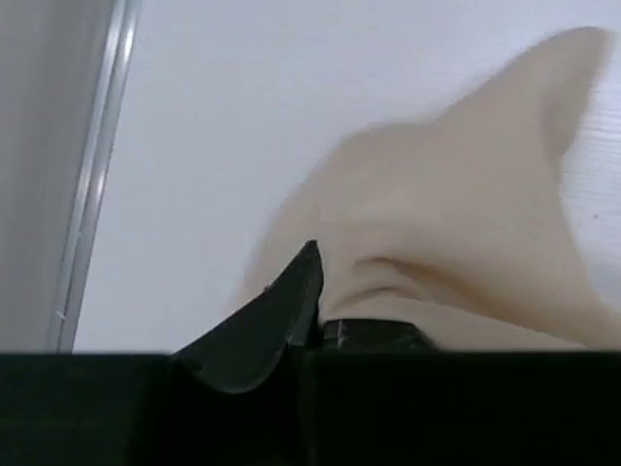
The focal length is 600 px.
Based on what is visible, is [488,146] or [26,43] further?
[26,43]

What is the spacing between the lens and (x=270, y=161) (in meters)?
0.407

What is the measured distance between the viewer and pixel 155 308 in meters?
0.443

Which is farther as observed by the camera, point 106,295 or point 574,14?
point 106,295

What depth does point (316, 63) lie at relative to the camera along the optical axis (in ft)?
1.289

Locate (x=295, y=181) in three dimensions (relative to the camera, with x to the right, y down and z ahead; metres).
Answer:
(-0.010, -0.034, 0.400)

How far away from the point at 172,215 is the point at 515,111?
0.802ft

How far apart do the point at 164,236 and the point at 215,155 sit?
7.0 cm

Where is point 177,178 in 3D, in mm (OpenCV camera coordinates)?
(-94, -39, 434)

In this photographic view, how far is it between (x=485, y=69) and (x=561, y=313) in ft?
0.491

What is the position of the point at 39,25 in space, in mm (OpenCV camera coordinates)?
(-195, -149, 435)

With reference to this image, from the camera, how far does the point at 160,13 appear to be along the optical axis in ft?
1.429

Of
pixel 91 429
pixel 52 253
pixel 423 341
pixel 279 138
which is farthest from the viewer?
pixel 52 253

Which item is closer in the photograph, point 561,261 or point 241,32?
point 561,261

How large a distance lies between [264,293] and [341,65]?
30.5cm

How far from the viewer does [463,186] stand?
34.3cm

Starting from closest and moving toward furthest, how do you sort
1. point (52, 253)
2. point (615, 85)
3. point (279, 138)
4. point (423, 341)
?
point (423, 341), point (615, 85), point (279, 138), point (52, 253)

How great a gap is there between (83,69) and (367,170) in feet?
0.800

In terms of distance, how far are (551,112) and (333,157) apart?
137mm

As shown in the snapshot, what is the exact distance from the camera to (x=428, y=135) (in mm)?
363

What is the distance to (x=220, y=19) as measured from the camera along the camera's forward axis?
1.372ft

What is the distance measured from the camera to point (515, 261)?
33.2 centimetres

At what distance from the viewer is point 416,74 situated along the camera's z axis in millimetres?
369
